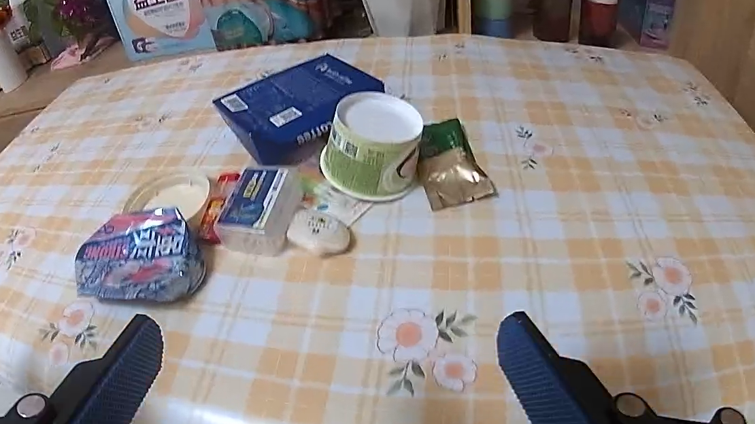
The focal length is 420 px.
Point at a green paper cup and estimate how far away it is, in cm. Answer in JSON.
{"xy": [370, 157], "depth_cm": 31.6}
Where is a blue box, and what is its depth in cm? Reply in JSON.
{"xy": [287, 109], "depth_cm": 40.9}
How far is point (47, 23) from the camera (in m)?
0.982
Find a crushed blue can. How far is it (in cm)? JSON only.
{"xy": [143, 255], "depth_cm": 31.3}
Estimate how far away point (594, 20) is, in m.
0.538
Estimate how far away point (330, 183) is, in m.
0.366
